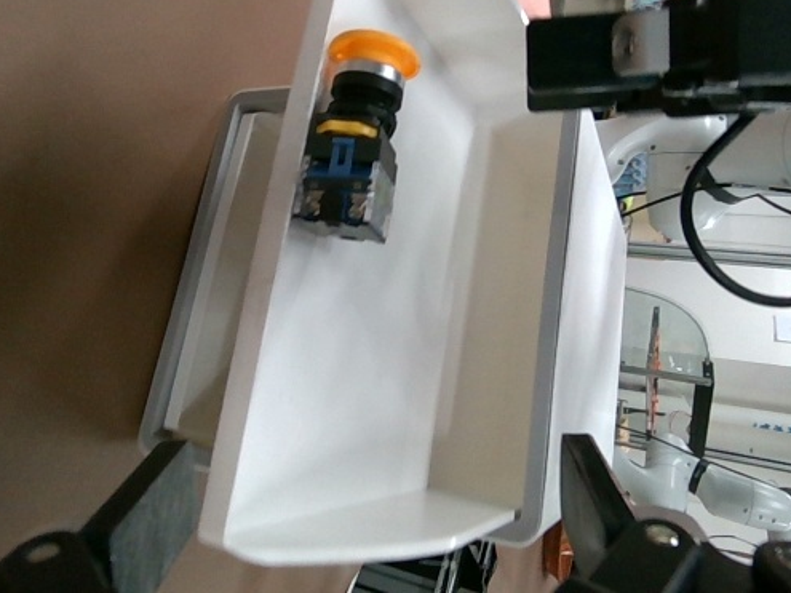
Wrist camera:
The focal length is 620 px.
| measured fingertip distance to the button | 13.6cm |
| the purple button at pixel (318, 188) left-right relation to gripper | No purple button in view |
